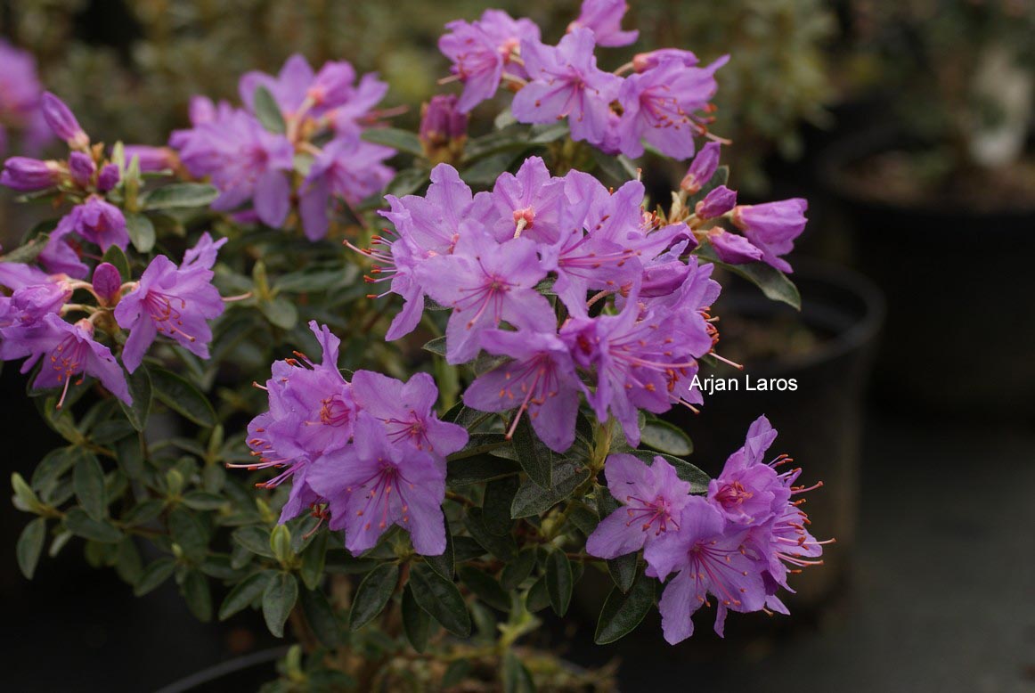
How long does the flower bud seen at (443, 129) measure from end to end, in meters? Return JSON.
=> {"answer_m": 0.020}
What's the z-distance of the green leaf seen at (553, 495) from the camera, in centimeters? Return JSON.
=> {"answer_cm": 43.9}
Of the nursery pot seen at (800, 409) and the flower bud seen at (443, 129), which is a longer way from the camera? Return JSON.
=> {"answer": "nursery pot"}
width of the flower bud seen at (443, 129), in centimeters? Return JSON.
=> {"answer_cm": 1.4}
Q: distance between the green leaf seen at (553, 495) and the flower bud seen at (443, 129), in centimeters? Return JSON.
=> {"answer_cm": 14.1}
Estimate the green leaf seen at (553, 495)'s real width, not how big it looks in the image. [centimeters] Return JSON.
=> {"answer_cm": 0.9}
